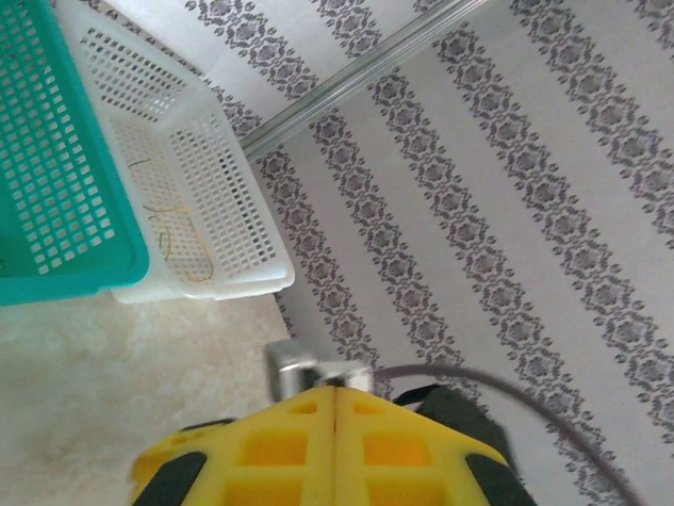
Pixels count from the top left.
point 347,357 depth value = 0.765 m
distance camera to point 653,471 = 0.590 m
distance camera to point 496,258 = 0.686 m
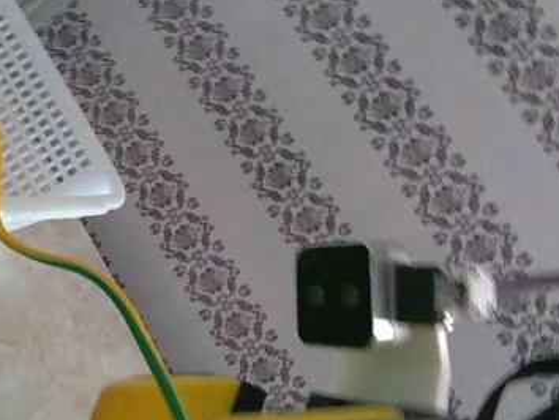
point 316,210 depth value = 0.701 m
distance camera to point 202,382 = 0.236 m
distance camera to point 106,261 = 0.746 m
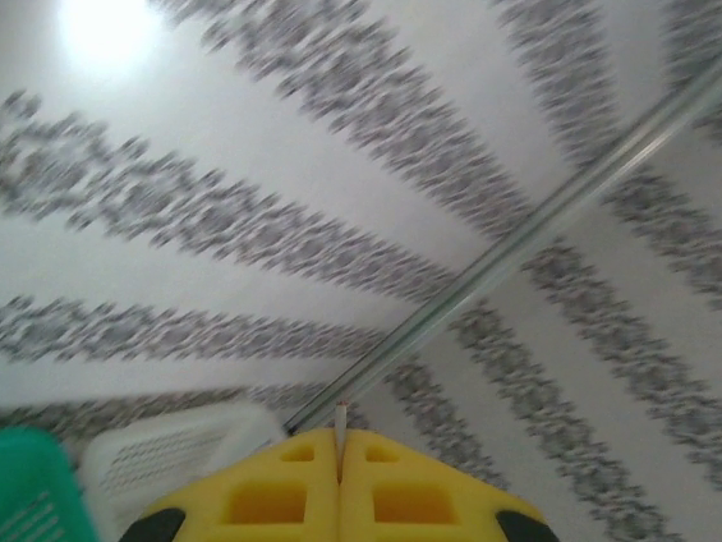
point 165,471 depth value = 0.546 m
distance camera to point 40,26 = 0.200 m
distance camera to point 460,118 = 0.431 m
